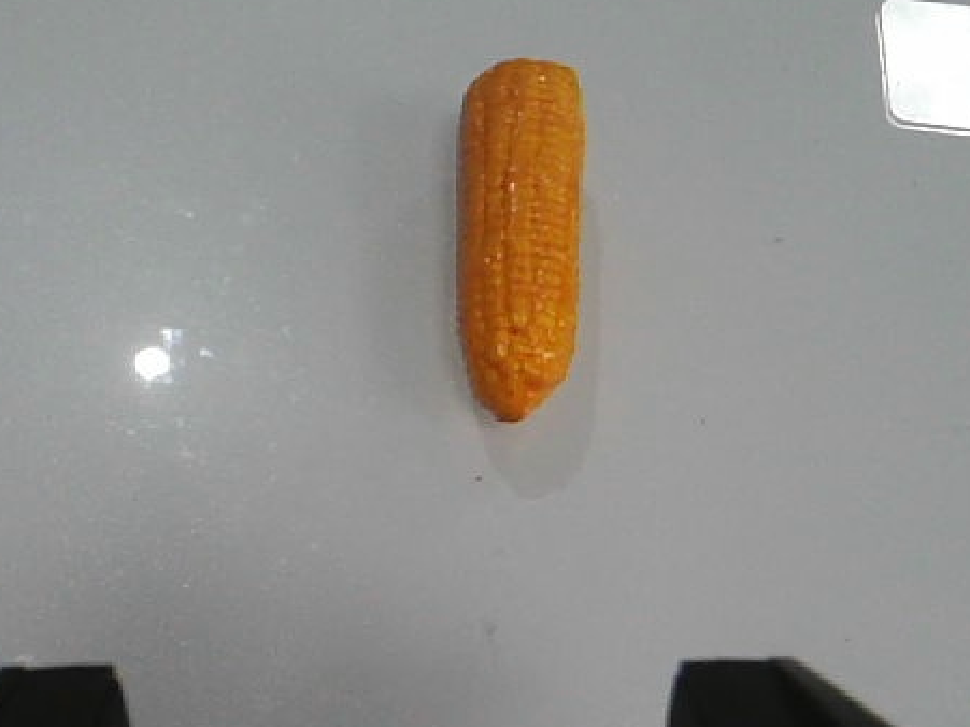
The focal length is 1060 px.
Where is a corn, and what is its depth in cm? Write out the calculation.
Position in the image: (521, 112)
Edge pixels: (459, 238), (577, 242)
Size in pixels = √((577 − 459)² + (242 − 238)²) = 118 px
Actual size ≈ 3.8 cm
Depth = focal length × actual size / size in pixels = 1060 × 3.8 / 118 = 34.1 cm
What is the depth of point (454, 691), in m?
0.31
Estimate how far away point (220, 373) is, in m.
0.36
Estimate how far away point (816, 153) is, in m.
0.41
